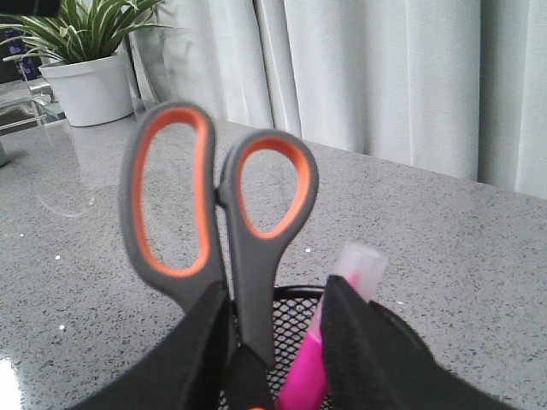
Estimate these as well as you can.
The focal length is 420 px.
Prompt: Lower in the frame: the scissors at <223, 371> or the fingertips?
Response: the scissors at <223, 371>

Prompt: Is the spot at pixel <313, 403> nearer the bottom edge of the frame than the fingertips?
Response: yes

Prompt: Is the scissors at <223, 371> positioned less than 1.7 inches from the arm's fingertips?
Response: yes

